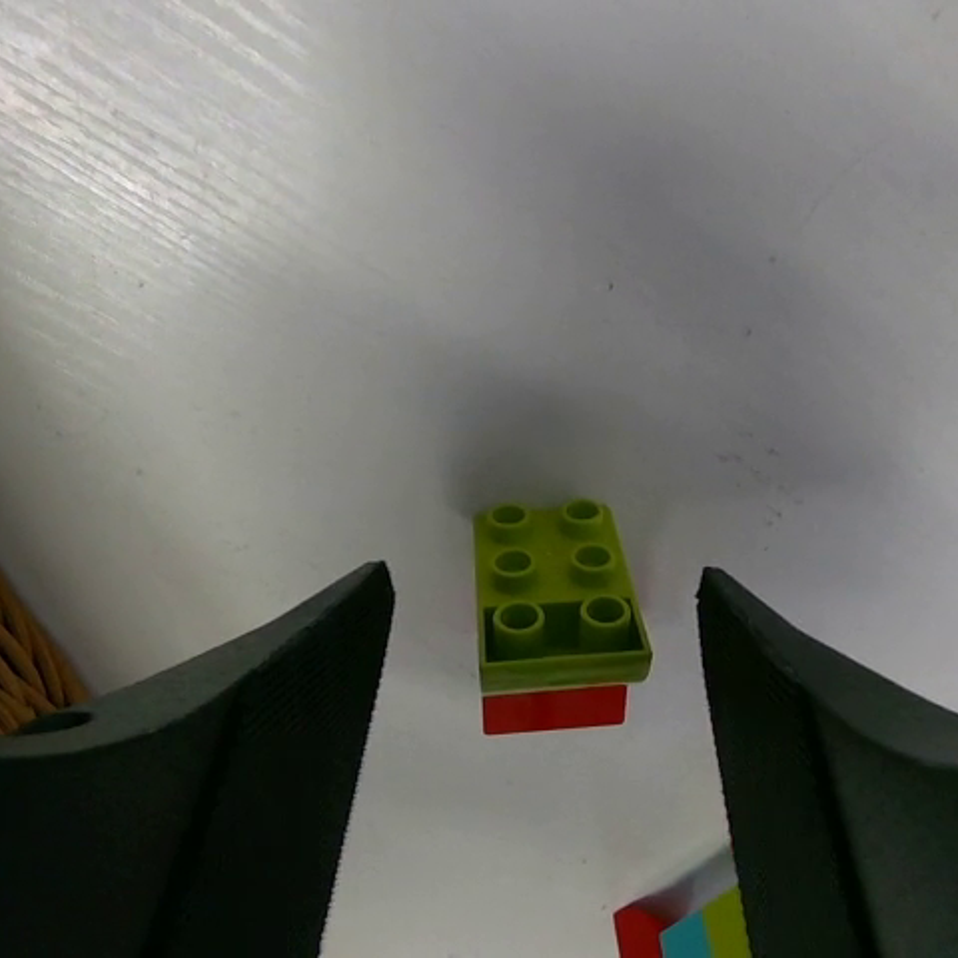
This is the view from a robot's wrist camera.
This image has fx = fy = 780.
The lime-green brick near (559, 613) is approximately 3.1 centimeters in width.
